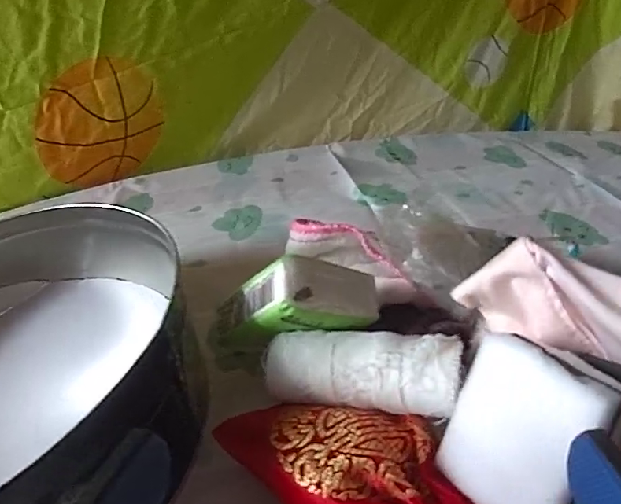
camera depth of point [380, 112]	56 centimetres
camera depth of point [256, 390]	24 centimetres
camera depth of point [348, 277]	21 centimetres
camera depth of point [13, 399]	23 centimetres
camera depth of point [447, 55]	54 centimetres
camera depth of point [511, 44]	53 centimetres
